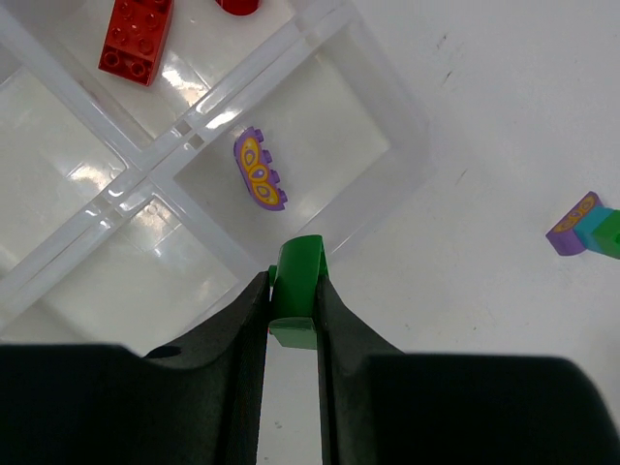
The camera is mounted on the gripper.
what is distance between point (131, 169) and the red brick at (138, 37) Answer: 9.8 centimetres
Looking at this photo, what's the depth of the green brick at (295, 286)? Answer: 12.8 centimetres
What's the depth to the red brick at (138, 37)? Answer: 24.5 centimetres
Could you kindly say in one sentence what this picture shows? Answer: A gripper is holding a green block near a divided clear tray containing a few colourful toy bricks, with more pieces lying on the pale surface to the right.
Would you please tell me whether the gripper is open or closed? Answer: Closed on a green block
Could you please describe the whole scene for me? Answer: A dark gripper holds a green block above a pale surface, next to a clear plastic tray divided into compartments. Inside the tray are red toy bricks and a purple piece with yellow markings. Off to the right, purple, teal and green pieces sit close together on the surface.
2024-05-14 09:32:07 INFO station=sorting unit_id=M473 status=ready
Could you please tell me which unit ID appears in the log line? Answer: The unit ID in the log line is M473.
